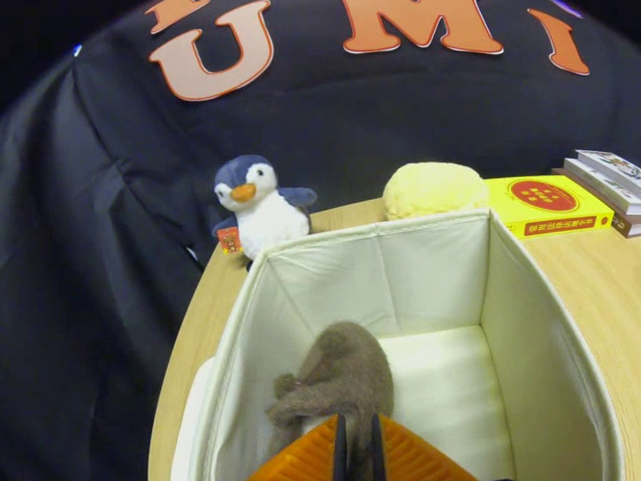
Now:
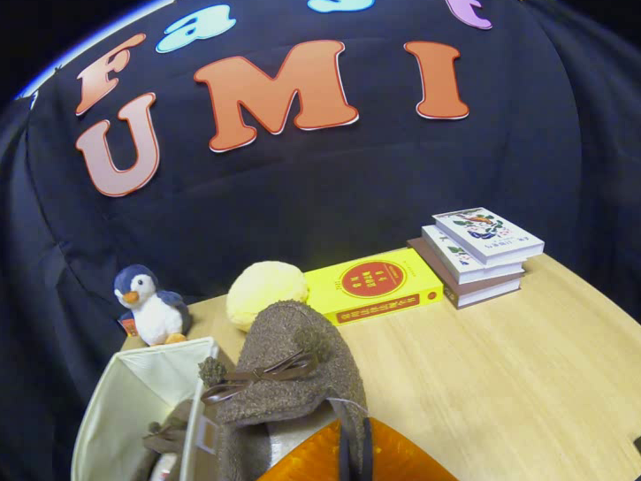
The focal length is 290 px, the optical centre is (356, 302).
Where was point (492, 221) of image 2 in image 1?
[630, 166]
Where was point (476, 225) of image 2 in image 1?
[620, 166]
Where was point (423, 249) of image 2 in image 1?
[575, 179]
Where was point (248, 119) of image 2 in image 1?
[390, 29]
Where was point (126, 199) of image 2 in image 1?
[218, 102]
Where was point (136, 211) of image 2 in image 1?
[229, 116]
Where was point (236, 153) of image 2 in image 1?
[373, 57]
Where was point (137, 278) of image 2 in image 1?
[255, 168]
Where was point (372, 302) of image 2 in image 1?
[557, 217]
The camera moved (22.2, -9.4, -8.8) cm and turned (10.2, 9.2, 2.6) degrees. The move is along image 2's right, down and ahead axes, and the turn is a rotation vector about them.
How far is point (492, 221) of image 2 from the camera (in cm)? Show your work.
Match in image 1: (630, 166)
Lens distortion: too large to triangulate
Estimated depth ≈ 58.9 cm
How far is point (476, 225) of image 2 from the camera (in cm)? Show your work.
Match in image 1: (620, 166)
Lens distortion: too large to triangulate
Estimated depth ≈ 58.0 cm
